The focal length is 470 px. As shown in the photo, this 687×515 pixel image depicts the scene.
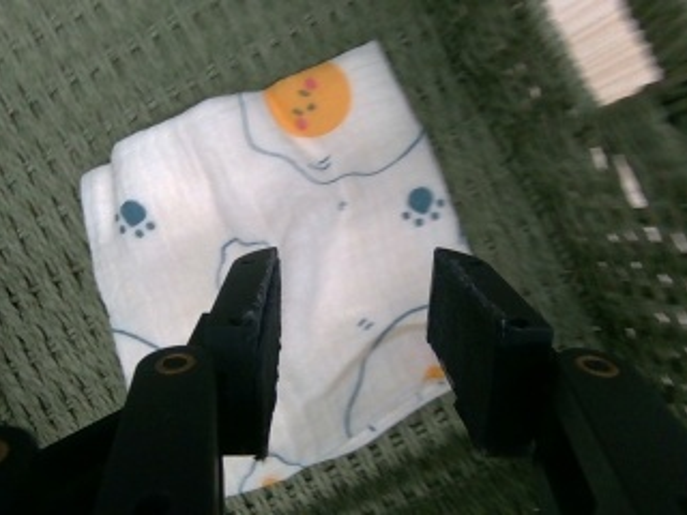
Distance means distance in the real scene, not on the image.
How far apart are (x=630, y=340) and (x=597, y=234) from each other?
4.8cm

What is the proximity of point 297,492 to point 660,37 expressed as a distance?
20.1cm

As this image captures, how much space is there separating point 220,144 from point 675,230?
0.489 ft

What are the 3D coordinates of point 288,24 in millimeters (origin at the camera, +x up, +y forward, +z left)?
(100, 198, 24)

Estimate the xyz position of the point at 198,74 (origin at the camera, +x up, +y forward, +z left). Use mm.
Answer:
(80, 198, 63)

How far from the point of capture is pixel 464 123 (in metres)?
0.202

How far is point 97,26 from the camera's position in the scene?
0.646ft

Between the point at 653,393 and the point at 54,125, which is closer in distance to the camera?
the point at 653,393

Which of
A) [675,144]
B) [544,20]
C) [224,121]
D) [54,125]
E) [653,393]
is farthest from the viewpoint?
[54,125]

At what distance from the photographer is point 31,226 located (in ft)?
0.654

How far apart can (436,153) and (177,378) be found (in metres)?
0.163

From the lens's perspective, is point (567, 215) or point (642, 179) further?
point (567, 215)

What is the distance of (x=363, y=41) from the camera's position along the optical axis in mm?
199

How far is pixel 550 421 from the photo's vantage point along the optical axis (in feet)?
0.238

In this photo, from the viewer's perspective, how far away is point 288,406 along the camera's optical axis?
0.610 feet

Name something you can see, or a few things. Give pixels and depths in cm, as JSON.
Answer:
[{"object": "cloth", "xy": [331, 213], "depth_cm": 18.6}]

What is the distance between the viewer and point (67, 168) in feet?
0.653

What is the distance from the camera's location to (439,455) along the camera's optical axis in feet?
0.671
